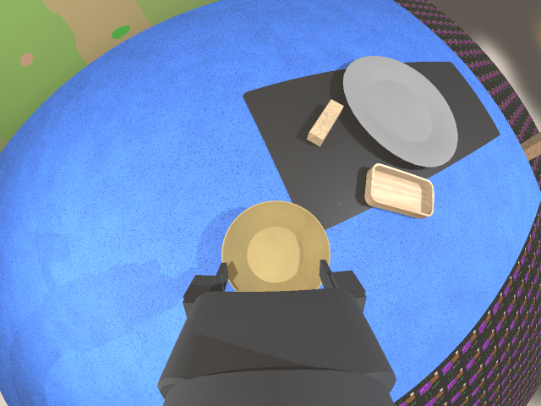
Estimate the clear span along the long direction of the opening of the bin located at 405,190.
About 97 millimeters
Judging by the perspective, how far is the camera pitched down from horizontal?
About 76 degrees
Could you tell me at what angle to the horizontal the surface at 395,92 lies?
About 0 degrees
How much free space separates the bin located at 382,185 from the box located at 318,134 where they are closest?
About 72 millimeters
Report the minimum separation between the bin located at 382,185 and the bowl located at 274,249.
About 81 millimeters
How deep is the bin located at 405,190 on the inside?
About 15 millimeters
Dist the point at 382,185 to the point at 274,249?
About 164 millimeters
